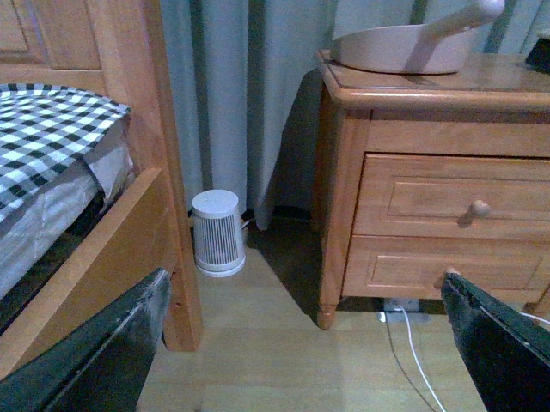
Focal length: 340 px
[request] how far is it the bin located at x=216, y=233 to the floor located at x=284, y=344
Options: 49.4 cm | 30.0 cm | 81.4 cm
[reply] 30.0 cm
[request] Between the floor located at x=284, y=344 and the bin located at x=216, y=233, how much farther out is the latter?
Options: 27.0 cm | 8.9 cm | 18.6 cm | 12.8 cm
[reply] 12.8 cm
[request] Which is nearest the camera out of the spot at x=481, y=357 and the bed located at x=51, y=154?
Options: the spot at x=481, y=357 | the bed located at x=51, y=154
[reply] the spot at x=481, y=357
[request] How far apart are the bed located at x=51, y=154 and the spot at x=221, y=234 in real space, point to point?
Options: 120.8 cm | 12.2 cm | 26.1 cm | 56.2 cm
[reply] 56.2 cm
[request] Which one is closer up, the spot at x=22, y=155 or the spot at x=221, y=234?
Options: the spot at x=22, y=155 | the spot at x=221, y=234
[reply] the spot at x=22, y=155
